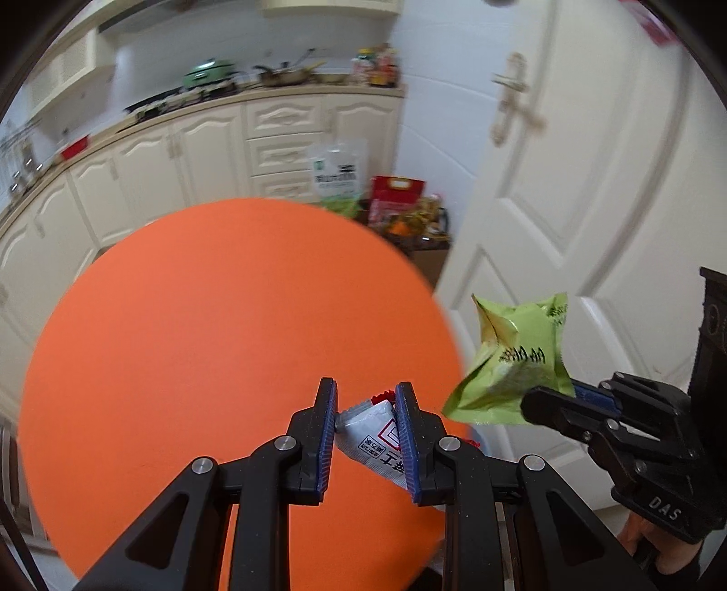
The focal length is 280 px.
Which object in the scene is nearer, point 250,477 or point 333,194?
point 250,477

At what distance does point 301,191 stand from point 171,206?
82.6 cm

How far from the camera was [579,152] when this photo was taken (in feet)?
1.020

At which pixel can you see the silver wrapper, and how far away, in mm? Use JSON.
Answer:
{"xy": [373, 437], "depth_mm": 106}

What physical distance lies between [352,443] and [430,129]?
1412 mm

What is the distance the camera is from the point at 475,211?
2.224 feet

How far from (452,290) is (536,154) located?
1.629 feet

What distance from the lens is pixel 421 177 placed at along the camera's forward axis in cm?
130.9

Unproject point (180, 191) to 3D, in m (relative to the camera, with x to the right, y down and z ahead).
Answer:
(-1.108, -0.746, 1.319)

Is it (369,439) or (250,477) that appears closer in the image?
(250,477)

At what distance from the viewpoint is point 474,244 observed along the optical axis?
27.64 inches

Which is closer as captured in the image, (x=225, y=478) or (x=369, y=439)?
(x=225, y=478)

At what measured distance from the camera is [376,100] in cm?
121.0

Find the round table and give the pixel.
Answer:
[205, 341]

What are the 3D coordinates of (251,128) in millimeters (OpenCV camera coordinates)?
(-611, -990, 1180)

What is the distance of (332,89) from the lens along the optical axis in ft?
3.785

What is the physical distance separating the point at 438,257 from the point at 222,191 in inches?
49.94

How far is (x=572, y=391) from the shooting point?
0.426ft

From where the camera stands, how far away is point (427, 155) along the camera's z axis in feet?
3.954
